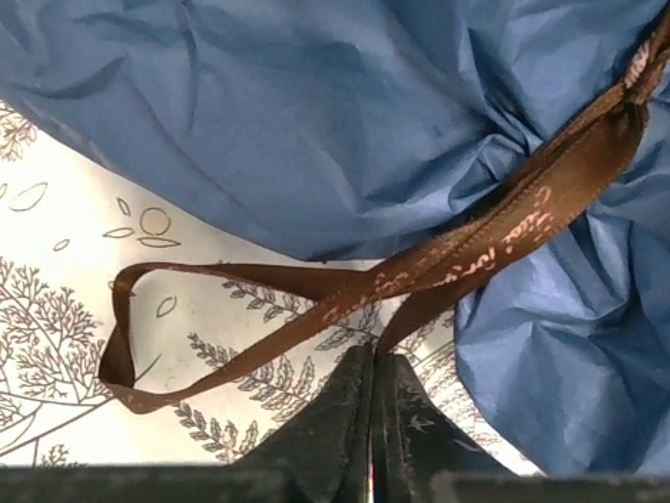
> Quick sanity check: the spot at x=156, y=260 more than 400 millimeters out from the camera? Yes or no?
no
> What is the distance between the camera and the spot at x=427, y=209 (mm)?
about 120 millimeters
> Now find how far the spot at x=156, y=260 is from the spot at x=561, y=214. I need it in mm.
about 98 millimeters
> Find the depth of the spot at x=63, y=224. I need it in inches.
about 6 inches
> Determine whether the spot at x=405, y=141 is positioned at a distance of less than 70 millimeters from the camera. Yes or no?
no
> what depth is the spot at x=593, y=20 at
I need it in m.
about 0.11 meters
